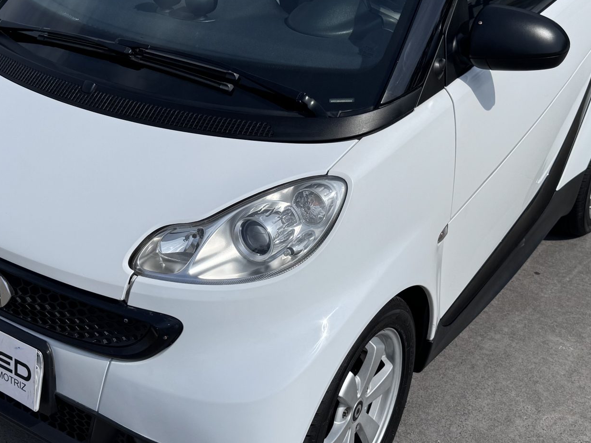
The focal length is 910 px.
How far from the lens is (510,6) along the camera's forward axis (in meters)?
2.83

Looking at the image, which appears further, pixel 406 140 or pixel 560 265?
pixel 560 265

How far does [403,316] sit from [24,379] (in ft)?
3.22

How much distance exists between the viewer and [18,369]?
2.20 meters

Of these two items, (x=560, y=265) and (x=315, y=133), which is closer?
(x=315, y=133)

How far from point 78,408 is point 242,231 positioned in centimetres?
58

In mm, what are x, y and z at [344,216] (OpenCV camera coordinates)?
(113, -14, 2133)

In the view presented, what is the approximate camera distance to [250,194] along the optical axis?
210 centimetres

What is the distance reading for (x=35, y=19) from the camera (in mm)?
2727

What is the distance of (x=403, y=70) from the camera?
237cm

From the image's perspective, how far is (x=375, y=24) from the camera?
2.49 metres

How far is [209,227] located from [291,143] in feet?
0.97

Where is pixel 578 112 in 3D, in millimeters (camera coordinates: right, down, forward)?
(1072, -416, 3479)

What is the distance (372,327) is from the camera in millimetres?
2252

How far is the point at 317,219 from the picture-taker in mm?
2127

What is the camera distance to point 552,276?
3954 millimetres

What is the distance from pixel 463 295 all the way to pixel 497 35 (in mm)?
833

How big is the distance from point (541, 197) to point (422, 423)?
0.95 m

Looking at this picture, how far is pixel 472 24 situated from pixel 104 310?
1.28 meters

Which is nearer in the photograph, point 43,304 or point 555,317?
point 43,304

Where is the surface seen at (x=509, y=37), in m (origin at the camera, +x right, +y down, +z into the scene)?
(0.57, -0.49, 2.43)
